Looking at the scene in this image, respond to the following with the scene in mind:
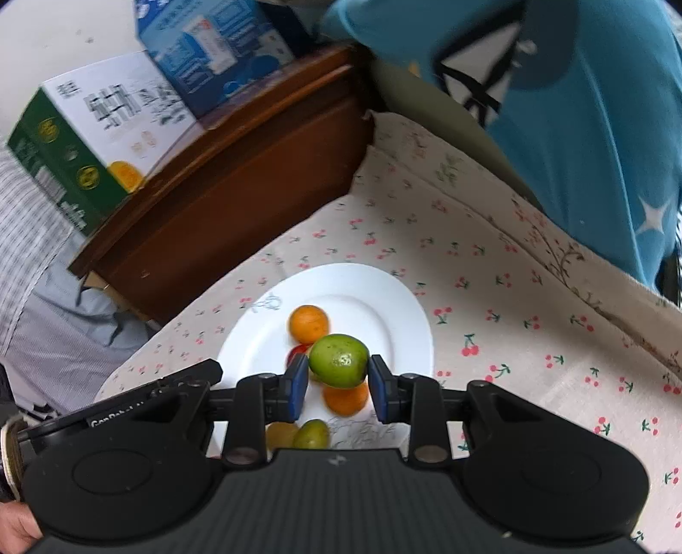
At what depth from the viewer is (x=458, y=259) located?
0.255 m

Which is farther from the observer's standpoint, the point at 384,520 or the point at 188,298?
the point at 188,298

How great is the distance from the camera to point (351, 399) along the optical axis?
0.201 m

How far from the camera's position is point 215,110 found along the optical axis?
0.455 meters

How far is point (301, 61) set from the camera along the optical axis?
34.0 centimetres

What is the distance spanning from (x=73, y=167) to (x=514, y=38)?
1.405 ft

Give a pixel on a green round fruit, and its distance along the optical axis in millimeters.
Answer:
[339, 361], 139 millimeters

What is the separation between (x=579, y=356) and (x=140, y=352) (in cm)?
51.4

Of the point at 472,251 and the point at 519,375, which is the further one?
the point at 472,251

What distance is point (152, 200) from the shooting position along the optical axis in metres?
0.320

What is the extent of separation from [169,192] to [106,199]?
0.086 m

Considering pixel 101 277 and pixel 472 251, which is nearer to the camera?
pixel 472 251

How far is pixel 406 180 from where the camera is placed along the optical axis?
29.6 centimetres

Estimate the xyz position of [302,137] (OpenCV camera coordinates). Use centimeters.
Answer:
(-4.4, -15.9, 33.9)

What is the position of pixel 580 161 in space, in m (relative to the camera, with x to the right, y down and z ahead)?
(0.103, -0.051, 0.102)

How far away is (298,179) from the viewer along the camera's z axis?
0.374 metres

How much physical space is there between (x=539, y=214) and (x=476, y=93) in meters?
0.077

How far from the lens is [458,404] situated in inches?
3.45
